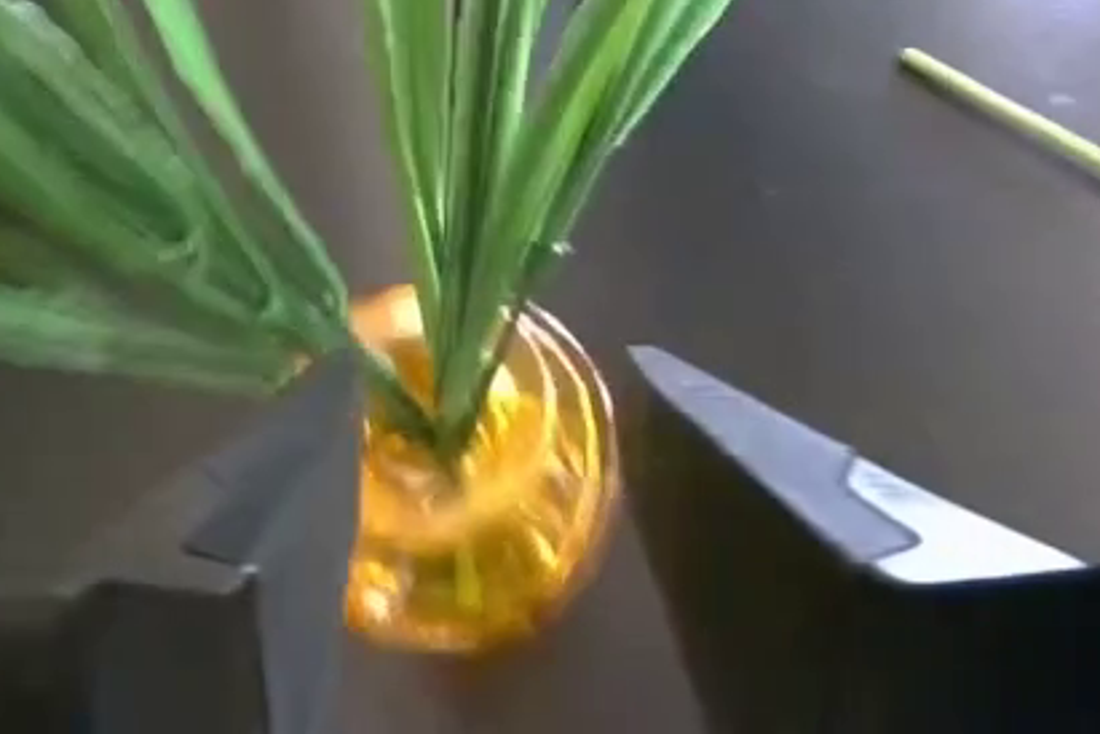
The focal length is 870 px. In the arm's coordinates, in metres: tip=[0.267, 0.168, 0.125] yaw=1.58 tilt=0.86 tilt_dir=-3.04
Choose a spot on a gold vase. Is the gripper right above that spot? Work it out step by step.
Gold vase: pixel (429, 523)
Spot straight below the gripper: (517, 482)
Error right in the image ≈ -0.016 m
Error up in the image ≈ -0.006 m
Image right, in the arm's axes = (cos(yaw), sin(yaw)) = (cos(1.58), sin(1.58)) = (-0.009, 1.000)
Image up, in the arm's axes = (-sin(yaw), cos(yaw)) = (-1.000, -0.009)
Move = error right × image right + error up × image up = -0.016 × (-0.009, 1.000) + (-0.006) × (-1.000, -0.009) = (0.006, -0.016) m
Goal = tip + move = (0.267, 0.168) + (0.006, -0.016) = (0.273, 0.152) m
Length of the move = √(0.006² + (-0.016)²) = 0.017 m
Lined up (within 0.02 m)? 0.017 < 0.02, so yes
